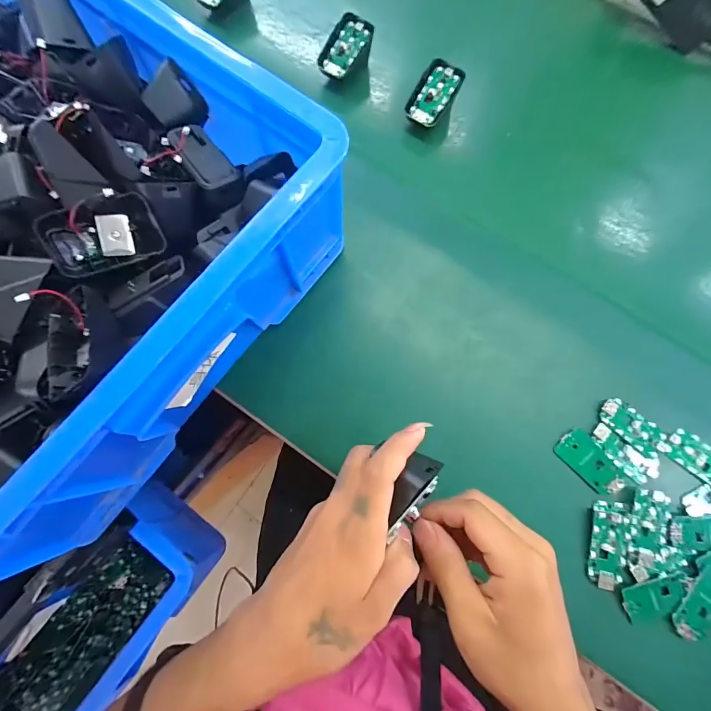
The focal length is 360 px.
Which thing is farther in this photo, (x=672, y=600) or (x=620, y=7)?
(x=620, y=7)

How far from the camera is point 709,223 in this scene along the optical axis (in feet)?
2.37

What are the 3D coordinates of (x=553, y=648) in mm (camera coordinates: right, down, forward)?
(104, 154, 189)

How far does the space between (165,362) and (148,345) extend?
0.044ft

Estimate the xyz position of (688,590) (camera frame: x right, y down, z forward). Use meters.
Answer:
(0.287, 0.204, 0.310)

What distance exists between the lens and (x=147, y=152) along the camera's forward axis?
30.1 centimetres

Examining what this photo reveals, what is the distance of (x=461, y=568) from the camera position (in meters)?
0.22

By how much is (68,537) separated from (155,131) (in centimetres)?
33.6

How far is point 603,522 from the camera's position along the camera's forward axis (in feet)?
1.05

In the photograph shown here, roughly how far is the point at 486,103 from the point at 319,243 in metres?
0.51

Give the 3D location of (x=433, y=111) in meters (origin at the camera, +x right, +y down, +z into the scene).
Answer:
(0.088, -0.276, 0.413)

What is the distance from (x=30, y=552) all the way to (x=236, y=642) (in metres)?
0.17

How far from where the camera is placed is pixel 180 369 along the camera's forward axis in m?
0.24

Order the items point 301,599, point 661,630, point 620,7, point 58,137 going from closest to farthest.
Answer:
1. point 301,599
2. point 58,137
3. point 661,630
4. point 620,7

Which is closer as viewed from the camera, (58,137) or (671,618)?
(58,137)

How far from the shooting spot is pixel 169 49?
288 mm

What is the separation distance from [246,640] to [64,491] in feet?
0.49

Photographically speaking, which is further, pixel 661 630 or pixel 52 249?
pixel 661 630

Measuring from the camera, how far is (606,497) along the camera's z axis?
1.086 feet

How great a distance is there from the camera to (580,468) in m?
0.34

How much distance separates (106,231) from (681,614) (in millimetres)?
558

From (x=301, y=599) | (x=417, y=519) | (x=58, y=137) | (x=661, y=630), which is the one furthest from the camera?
(x=661, y=630)

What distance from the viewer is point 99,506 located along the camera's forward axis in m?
0.31
